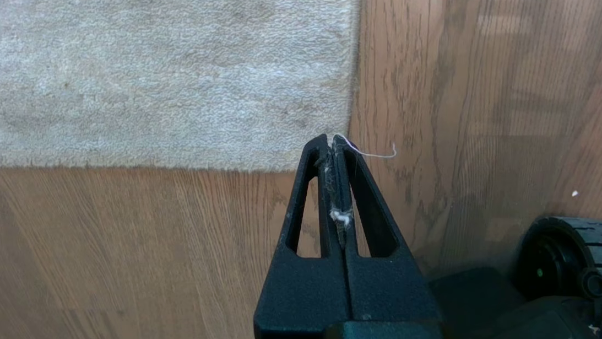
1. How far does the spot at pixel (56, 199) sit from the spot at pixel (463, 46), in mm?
~590 mm
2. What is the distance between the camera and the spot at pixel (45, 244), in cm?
About 56.6 cm.
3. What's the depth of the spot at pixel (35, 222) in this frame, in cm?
Depth: 54.6 cm.
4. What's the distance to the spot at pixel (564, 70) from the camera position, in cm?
Roughly 40.6 cm.
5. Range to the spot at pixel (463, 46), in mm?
The camera is 399 mm from the spot at pixel (463, 46).
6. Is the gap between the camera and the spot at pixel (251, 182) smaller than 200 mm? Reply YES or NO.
NO.
